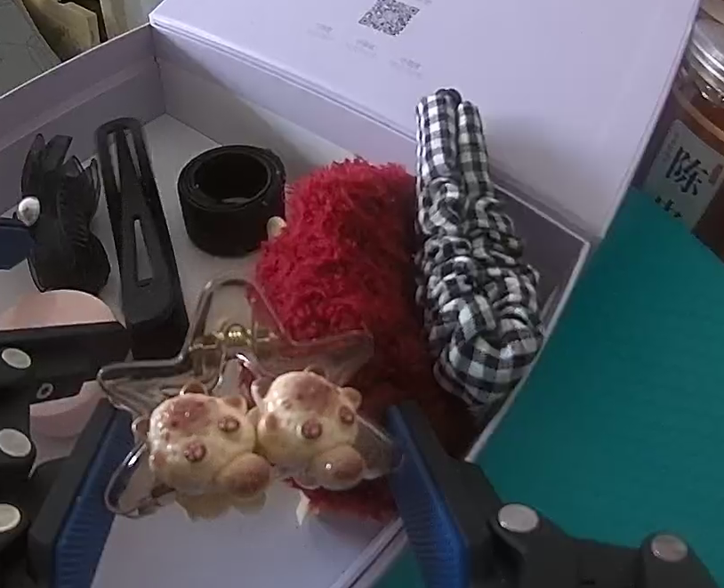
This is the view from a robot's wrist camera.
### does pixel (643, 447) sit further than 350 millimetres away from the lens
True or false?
False

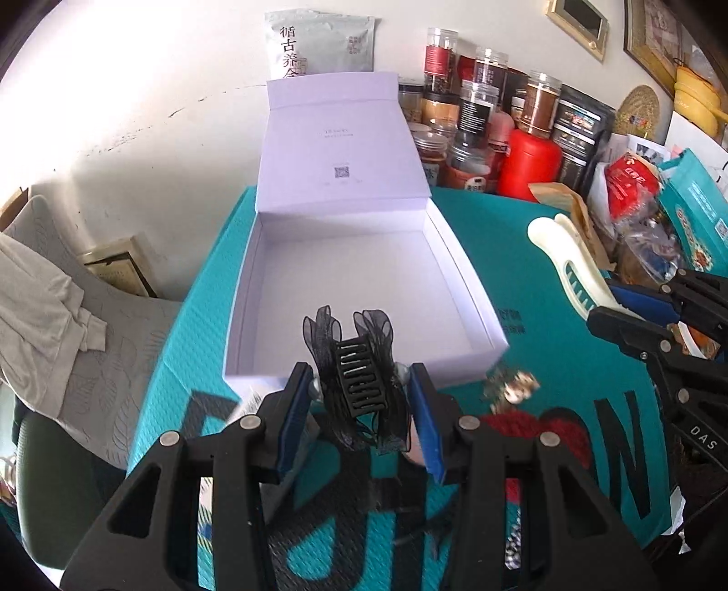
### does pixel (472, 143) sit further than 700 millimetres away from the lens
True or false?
False

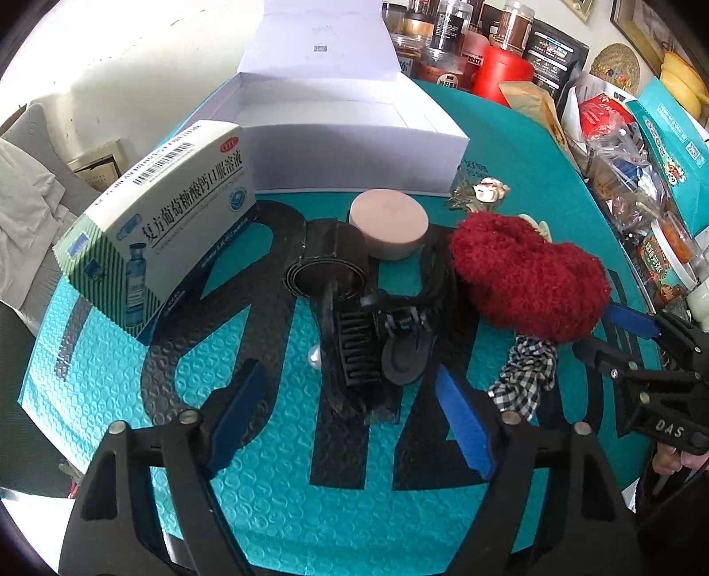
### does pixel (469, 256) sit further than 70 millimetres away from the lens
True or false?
True

